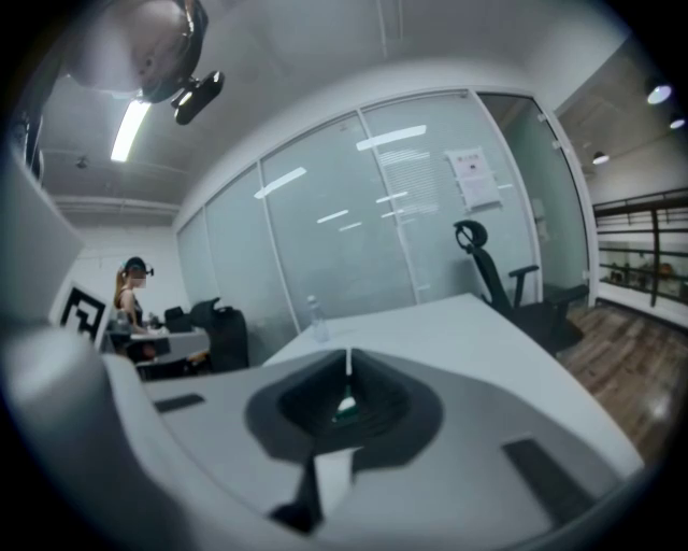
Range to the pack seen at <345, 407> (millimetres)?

246 millimetres

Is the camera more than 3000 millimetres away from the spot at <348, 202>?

no

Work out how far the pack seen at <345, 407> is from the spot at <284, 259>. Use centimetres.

134.7 centimetres

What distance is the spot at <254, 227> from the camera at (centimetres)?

147.7 centimetres

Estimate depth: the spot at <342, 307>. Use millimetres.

1305 millimetres

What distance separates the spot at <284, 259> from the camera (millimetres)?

1410 millimetres

